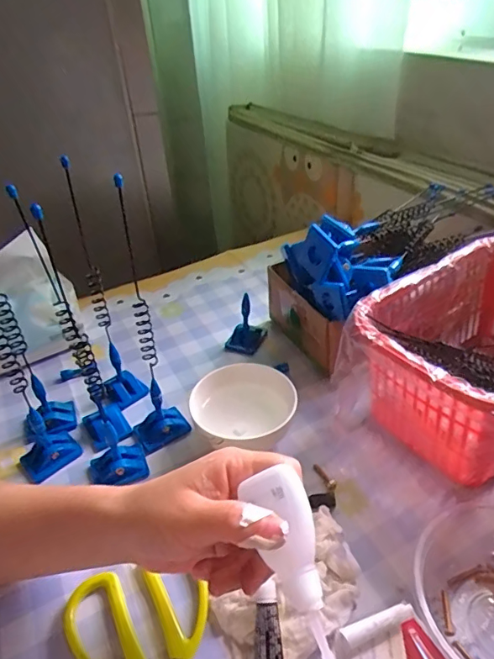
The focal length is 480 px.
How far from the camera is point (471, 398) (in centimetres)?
31.0

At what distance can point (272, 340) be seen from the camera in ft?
1.753

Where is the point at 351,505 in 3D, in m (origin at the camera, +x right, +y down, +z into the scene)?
(0.080, 0.135, 0.369)

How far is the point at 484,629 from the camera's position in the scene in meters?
0.294

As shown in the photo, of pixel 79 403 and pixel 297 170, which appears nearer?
pixel 79 403

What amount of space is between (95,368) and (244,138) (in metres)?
0.604

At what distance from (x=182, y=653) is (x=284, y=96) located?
3.210ft

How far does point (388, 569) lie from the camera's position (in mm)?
331

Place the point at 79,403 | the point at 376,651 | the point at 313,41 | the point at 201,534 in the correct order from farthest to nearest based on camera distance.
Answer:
the point at 313,41
the point at 79,403
the point at 376,651
the point at 201,534

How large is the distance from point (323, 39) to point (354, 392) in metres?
0.620

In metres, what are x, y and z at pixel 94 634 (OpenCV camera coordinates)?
(-0.097, 0.194, 0.307)

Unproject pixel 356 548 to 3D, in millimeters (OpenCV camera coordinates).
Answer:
(78, 155, 343)

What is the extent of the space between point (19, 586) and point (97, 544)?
104mm

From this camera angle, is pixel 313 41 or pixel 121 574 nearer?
pixel 121 574

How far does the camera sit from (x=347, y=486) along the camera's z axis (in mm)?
382

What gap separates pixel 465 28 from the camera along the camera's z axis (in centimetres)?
73.9

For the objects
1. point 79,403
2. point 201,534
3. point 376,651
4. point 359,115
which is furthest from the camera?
point 359,115

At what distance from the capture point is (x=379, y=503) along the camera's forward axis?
369mm

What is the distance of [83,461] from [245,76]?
3.096 ft

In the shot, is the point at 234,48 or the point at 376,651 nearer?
the point at 376,651

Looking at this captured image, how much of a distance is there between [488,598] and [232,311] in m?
0.378

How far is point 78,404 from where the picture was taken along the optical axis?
0.479 m

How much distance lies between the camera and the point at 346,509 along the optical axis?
36.7cm
